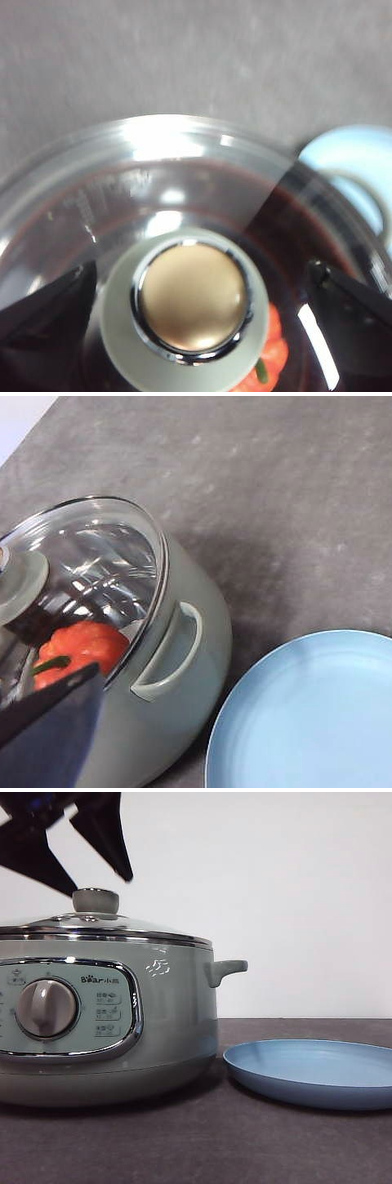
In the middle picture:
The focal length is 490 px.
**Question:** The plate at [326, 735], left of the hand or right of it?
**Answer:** Right.

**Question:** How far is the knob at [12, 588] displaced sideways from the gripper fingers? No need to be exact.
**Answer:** Left: 17cm.

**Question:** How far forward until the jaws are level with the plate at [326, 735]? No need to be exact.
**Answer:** 20cm.

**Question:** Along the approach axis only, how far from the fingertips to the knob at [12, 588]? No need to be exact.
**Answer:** 21cm.

